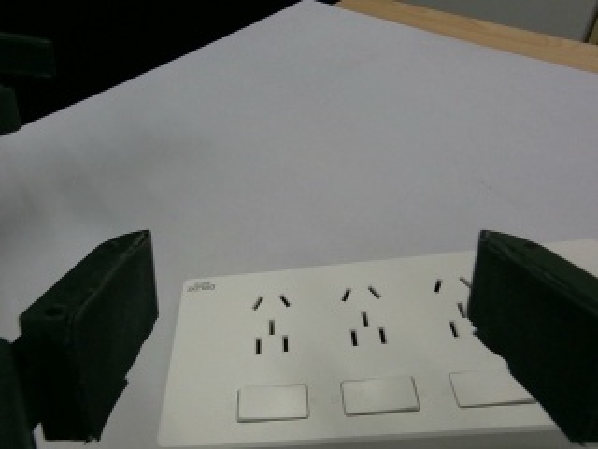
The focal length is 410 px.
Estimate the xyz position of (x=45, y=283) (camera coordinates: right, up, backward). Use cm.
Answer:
(-16.7, -3.9, -25.7)

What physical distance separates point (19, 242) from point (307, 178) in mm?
217

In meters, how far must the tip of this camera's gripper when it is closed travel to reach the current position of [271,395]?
0.09

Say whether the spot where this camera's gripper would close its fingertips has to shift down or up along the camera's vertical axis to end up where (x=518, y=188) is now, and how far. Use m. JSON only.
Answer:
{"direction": "up", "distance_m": 0.030}

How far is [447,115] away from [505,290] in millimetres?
280

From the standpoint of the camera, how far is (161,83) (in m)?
0.44

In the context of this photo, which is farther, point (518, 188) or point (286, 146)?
point (286, 146)

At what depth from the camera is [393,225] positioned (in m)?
0.26

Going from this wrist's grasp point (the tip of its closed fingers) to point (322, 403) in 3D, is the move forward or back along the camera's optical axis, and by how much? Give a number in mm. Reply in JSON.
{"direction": "forward", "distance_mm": 53}

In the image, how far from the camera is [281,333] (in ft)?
0.62

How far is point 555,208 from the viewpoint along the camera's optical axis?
256 millimetres

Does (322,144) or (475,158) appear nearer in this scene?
(475,158)

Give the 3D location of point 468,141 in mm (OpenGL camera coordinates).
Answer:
(126, 62, -311)

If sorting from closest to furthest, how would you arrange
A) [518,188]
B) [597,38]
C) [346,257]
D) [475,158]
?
[346,257], [518,188], [475,158], [597,38]

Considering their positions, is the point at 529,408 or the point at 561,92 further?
the point at 561,92

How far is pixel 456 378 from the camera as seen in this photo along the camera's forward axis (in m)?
0.17

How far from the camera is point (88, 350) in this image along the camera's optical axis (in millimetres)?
67

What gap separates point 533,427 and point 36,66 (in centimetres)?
34.2

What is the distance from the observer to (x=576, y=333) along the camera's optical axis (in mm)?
71

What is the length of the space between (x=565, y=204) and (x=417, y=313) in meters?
0.14

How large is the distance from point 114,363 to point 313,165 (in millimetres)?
250

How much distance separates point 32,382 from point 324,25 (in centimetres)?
51.1

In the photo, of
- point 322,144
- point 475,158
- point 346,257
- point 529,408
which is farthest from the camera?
point 322,144

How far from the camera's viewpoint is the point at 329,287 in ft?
0.67

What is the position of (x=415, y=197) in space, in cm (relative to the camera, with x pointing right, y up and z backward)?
(7.7, 1.8, -27.6)

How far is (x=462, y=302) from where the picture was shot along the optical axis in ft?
0.63

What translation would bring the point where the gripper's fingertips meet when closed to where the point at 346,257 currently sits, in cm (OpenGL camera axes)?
(2.6, -1.3, -13.4)
